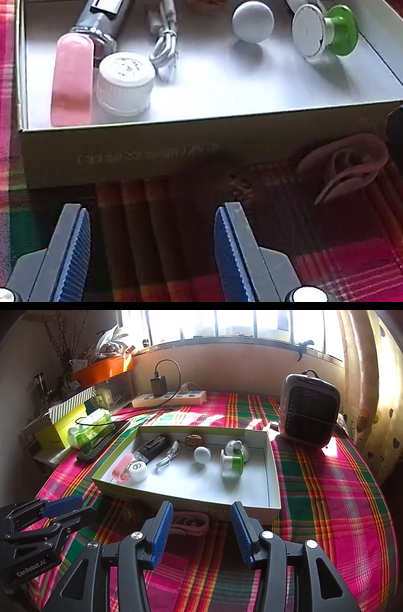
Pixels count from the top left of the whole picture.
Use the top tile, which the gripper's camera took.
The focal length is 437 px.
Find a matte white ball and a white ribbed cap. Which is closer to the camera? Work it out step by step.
Matte white ball: pixel (252, 22), depth ≈ 25.3 cm
White ribbed cap: pixel (125, 84), depth ≈ 19.5 cm
Compare the depths: 19.5 < 25.3
Closer to the camera: white ribbed cap
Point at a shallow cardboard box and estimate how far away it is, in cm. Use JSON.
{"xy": [222, 148], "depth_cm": 17.8}
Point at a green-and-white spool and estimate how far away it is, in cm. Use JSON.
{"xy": [325, 32], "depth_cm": 24.0}
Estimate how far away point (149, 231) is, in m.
0.168
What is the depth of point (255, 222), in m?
0.177
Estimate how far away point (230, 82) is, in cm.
23.7
